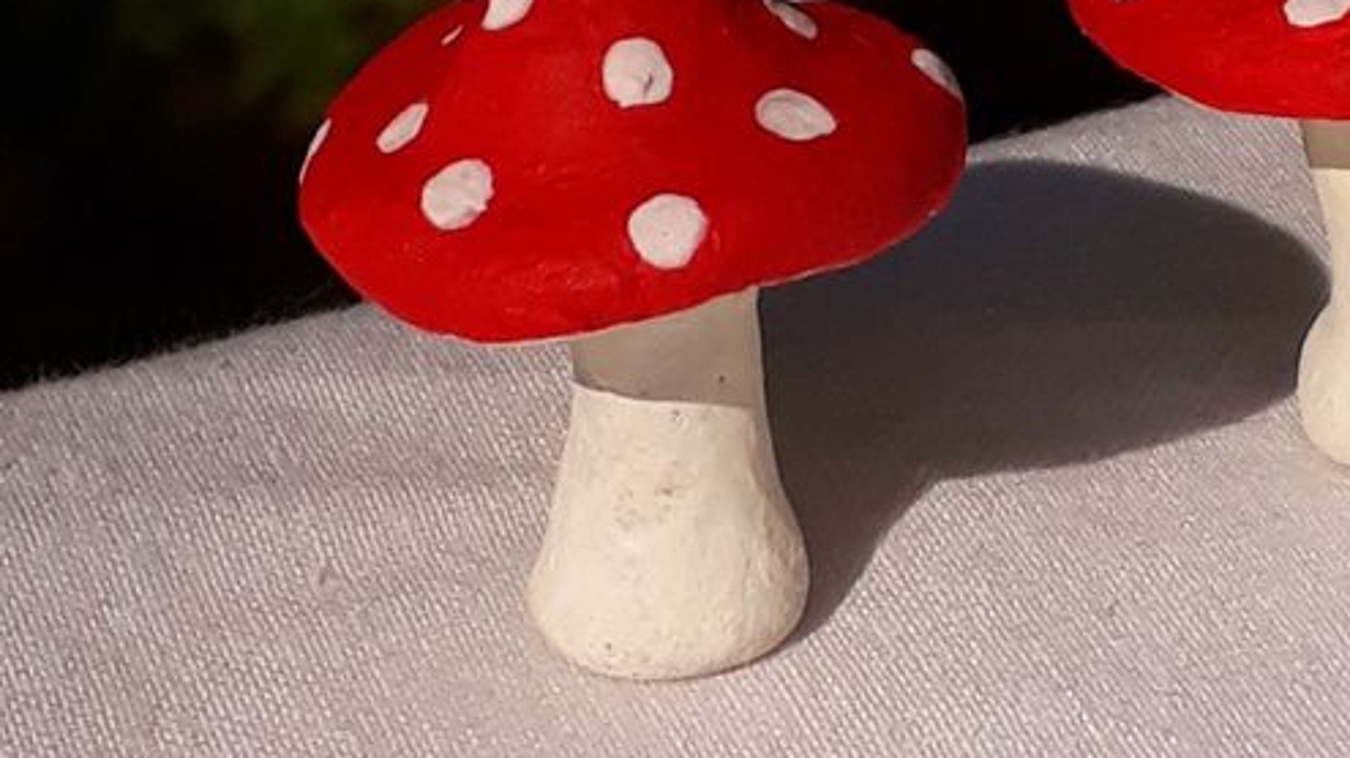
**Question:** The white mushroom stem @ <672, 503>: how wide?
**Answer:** 1.5 centimeters

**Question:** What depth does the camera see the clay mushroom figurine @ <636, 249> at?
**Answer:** 31.2 centimeters

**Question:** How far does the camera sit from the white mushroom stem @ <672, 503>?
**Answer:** 33.5 centimeters

